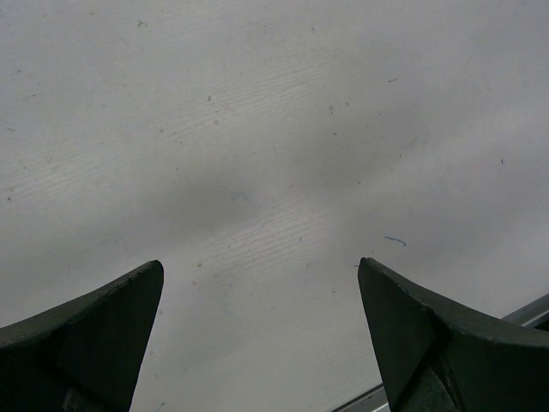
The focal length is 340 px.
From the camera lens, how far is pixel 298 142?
0.280m

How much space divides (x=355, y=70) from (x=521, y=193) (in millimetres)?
216

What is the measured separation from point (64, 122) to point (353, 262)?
0.259m

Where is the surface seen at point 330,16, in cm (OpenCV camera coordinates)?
(4.1, -15.7, 27.1)

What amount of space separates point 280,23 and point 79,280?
25.5 cm

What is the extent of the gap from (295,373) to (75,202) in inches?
9.41

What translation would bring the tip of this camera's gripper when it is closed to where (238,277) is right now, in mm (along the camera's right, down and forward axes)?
(-27, 34, 136)

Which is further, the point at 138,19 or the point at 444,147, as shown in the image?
the point at 444,147

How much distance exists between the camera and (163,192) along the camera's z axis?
0.858ft

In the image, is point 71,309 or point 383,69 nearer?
point 71,309

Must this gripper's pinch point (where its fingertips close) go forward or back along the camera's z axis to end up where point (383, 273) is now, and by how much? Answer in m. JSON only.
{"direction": "back", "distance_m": 0.027}

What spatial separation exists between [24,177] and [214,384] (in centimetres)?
22.5

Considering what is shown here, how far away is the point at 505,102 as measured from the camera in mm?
319

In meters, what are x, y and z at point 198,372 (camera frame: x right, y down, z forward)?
(-0.071, 0.142, 0.288)

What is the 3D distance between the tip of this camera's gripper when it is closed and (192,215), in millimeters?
137

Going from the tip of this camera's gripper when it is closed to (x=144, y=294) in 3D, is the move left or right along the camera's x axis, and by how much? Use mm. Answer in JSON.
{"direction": "left", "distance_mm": 43}

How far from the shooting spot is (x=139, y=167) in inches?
10.04

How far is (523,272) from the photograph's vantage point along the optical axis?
1.160 feet

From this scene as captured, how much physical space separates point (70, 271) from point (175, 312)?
0.086 metres

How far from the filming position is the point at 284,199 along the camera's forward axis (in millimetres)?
284

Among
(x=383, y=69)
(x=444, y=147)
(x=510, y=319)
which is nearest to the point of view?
(x=383, y=69)

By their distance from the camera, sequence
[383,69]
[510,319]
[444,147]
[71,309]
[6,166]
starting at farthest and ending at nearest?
1. [510,319]
2. [444,147]
3. [383,69]
4. [6,166]
5. [71,309]

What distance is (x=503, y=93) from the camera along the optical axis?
0.317 m

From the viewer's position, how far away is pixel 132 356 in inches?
4.51

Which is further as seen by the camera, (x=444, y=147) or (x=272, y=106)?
(x=444, y=147)

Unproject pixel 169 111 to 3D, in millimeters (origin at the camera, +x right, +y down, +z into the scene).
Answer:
(-85, -74, 254)

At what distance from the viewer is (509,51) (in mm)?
312
